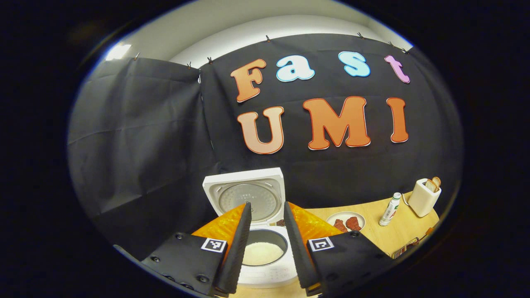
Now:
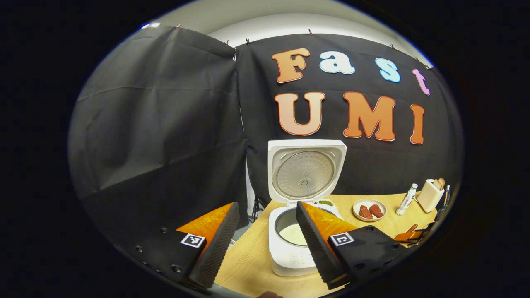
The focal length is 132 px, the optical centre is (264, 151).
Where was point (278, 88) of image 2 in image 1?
[239, 108]
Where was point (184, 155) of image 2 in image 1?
[158, 185]
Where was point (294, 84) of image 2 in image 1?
[253, 101]
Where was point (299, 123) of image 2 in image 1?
[262, 141]
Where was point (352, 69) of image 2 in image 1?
[311, 73]
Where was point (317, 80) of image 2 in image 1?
[275, 92]
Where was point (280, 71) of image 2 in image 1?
[239, 90]
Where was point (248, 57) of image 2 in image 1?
[211, 77]
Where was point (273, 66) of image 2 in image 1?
[232, 85]
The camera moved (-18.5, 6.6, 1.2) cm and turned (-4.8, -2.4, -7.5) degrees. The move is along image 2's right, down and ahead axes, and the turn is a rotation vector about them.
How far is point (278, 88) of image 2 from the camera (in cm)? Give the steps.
Same point in image 1: (239, 108)
Lens distortion: too large to triangulate
Depth ≈ 81.6 cm
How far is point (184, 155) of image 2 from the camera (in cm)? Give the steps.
Same point in image 1: (158, 185)
Lens distortion: too large to triangulate
Depth ≈ 55.1 cm
